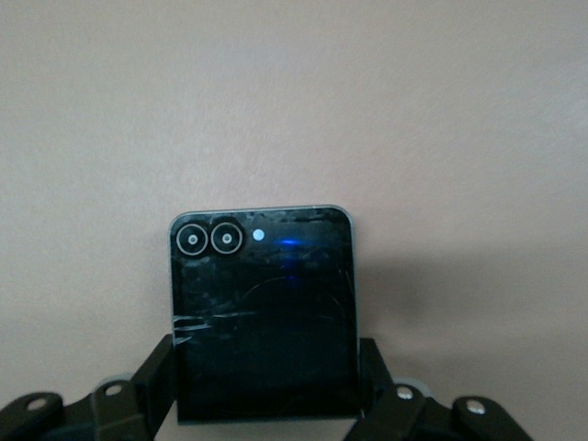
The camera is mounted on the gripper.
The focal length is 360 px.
How much is the distance from the surface at (262, 33) to the surface at (465, 277)?
(a) 1.306m
(b) 0.627m
(c) 0.145m
(d) 0.301m
Answer:
(c)
How much is the distance from the surface at (164, 95) to the surface at (79, 310)?
(a) 0.416m
(b) 0.054m
(c) 0.107m
(d) 0.211m
Answer:
(c)
How much is the distance from the surface at (84, 379) to the surface at (28, 55)?
(a) 0.333m
(b) 0.153m
Answer:
(b)
Need depth of the surface at (262, 33) from the camera.
(a) 0.338m
(b) 0.163m
Answer:
(b)
So how far away from us is the surface at (164, 95) in this picture?
(a) 0.163m
(b) 0.092m
Answer:
(a)
In this picture, how far from the camera is the surface at (79, 310)?
(a) 0.066m
(b) 0.104m
(c) 0.162m
Answer:
(c)
